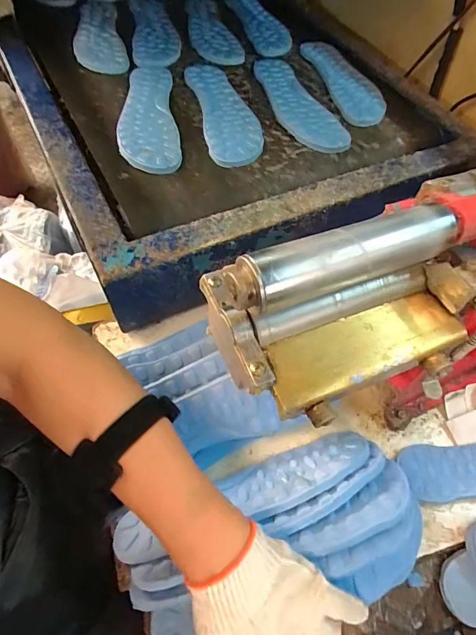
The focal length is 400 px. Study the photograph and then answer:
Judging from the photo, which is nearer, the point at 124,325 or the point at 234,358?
the point at 234,358

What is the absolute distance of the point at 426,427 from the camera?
0.46m

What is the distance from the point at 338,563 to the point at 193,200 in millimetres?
412

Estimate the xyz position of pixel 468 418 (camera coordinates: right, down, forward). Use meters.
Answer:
(0.269, 0.118, 0.458)

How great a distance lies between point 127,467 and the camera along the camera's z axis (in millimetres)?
277

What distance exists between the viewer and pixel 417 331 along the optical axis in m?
0.29

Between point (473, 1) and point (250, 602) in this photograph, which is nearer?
point (250, 602)

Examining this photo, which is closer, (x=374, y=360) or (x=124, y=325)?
(x=374, y=360)

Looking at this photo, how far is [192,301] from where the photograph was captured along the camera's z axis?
0.52 meters

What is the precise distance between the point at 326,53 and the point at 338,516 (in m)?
0.73

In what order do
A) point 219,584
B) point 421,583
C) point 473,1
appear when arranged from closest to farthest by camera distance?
point 219,584
point 421,583
point 473,1

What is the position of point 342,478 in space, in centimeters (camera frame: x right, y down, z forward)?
(9.6, 14.7, 36.4)

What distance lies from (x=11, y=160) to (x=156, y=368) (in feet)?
3.73

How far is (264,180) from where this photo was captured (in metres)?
0.54

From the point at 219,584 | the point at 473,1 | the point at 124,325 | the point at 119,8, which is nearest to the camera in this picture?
the point at 219,584

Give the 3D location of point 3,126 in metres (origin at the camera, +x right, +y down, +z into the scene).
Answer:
(-0.693, -0.567, 1.241)

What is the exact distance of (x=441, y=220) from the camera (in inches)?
11.26

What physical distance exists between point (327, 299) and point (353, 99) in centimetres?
48.9

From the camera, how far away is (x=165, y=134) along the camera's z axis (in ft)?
1.82

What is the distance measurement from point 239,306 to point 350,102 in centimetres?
53.9

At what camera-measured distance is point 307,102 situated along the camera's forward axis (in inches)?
24.14

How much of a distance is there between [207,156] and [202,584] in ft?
1.59

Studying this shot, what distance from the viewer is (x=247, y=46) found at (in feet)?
2.35
